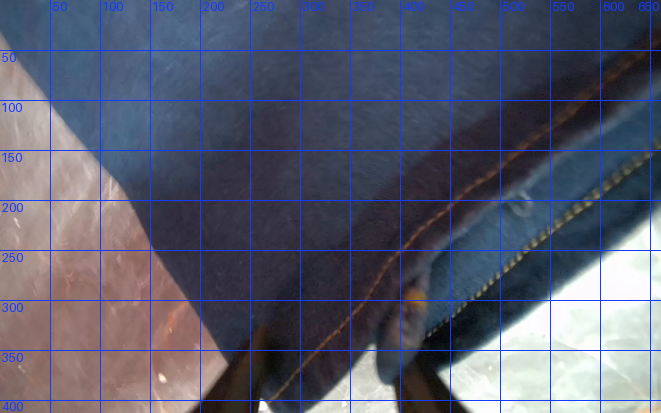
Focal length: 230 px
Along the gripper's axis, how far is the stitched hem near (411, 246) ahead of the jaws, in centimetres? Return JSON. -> {"estimate_cm": 0.7}
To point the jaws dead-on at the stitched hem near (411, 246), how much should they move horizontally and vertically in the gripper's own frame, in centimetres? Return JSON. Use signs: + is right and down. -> {"right_cm": 3.1, "down_cm": -3.8}
